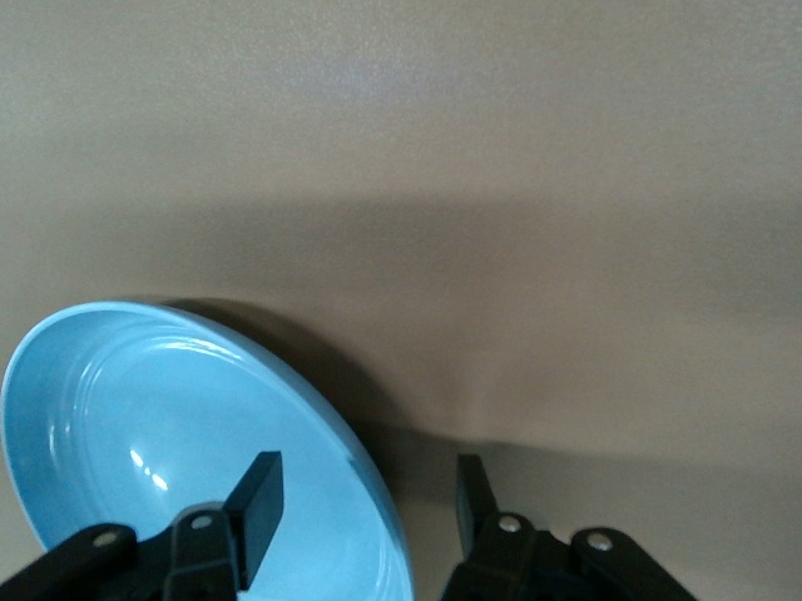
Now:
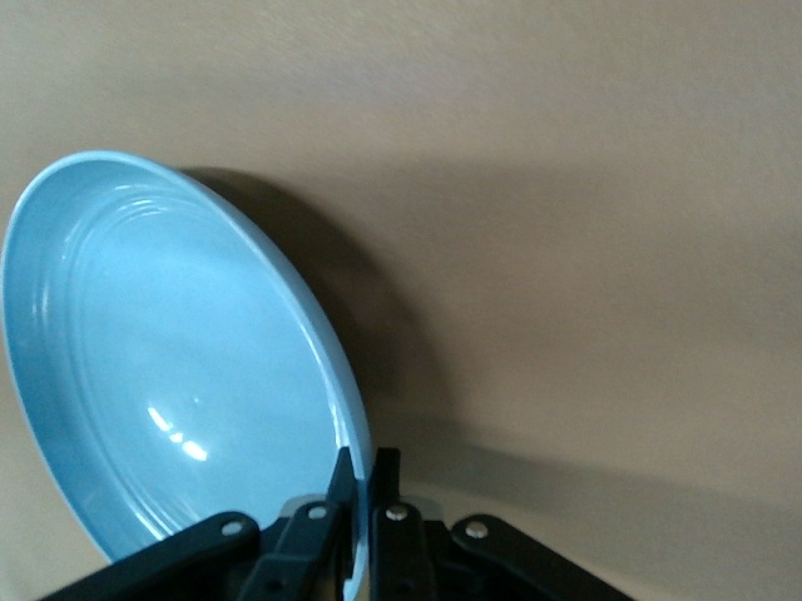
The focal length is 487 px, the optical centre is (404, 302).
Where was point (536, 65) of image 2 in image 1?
[455, 118]
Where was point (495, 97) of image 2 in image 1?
[422, 148]
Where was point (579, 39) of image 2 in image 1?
[489, 94]
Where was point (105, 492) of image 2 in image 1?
hidden
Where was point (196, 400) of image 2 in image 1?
[169, 454]
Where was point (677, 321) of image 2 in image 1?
[606, 334]
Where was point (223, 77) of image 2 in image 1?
[171, 145]
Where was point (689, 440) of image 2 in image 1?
[633, 441]
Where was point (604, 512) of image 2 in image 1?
[568, 519]
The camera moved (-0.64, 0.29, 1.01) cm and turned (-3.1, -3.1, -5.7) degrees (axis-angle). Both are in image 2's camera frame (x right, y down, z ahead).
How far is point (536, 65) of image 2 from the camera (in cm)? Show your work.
In image 1: (455, 118)
Lens distortion: small
Corrected for the turn = (455, 118) rotated by (3.1, 3.1, 5.7) degrees = (503, 93)
Shift in x = 503 − 536 = -33 px
Pixels from centre = 503 − 404 = 99 px
Depth = (focal length × move right − pixels from centre × move ahead) / shift = (487 × (-0.64) − 99 × 1.01) / (-33) = (-311.68 − 99.99) / (-33) = -411.67 / (-33) = 12.5 cm
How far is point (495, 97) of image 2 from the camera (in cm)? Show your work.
In image 1: (422, 148)
Lens distortion: small
Corrected for the turn = (422, 148) rotated by (3.1, 3.1, 5.7) degrees = (466, 122)
Shift in x = 466 − 495 = -29 px
Pixels from centre = 466 − 404 = 62 px
Depth = (focal length × move right − pixels from centre × move ahead) / shift = (487 × (-0.64) − 62 × 1.01) / (-29) = (-311.68 − 62.62) / (-29) = -374.3 / (-29) = 12.9 cm
